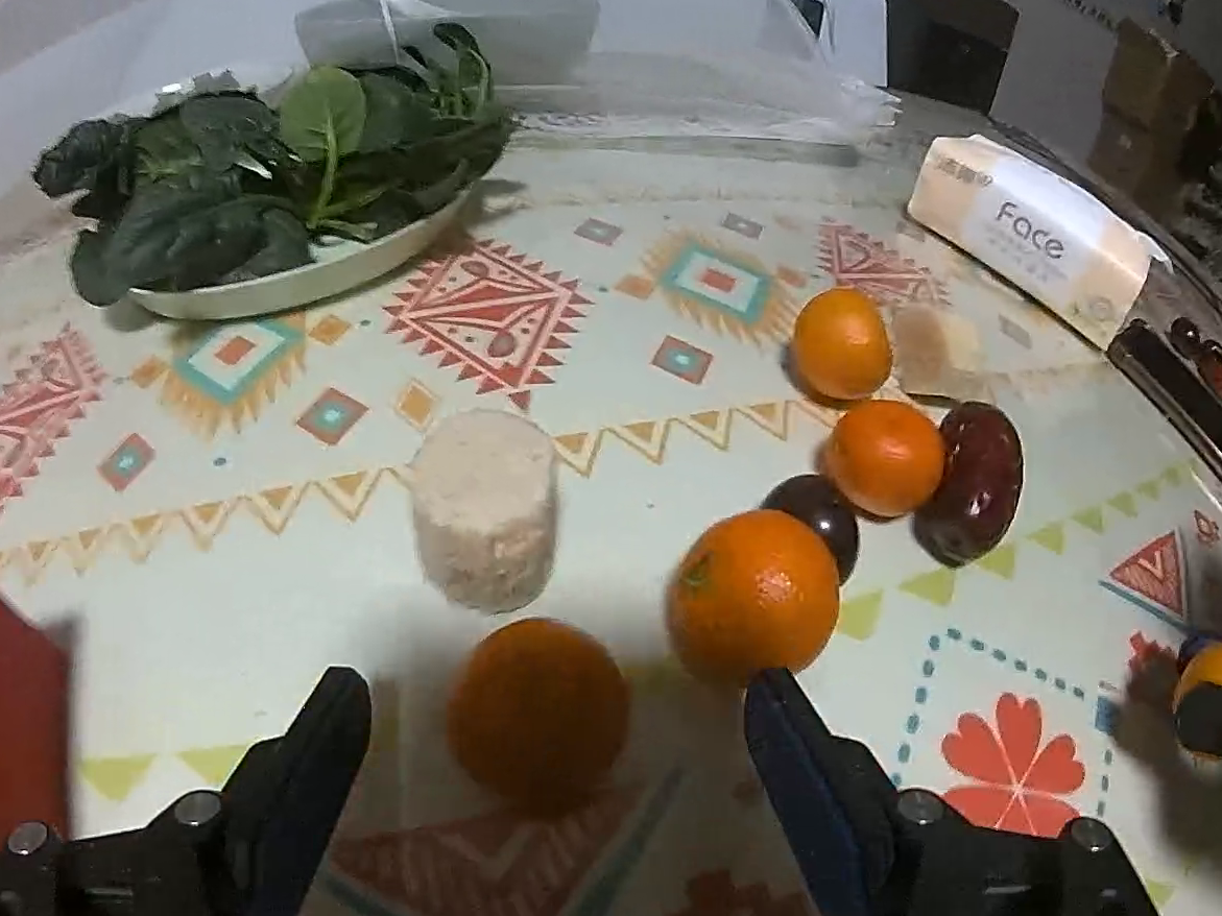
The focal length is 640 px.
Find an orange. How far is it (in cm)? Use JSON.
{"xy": [751, 598], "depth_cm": 11.8}
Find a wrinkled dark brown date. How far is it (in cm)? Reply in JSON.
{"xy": [966, 517], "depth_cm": 14.4}
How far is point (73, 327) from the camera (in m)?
0.212
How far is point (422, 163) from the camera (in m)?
0.204
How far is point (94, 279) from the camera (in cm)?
18.7
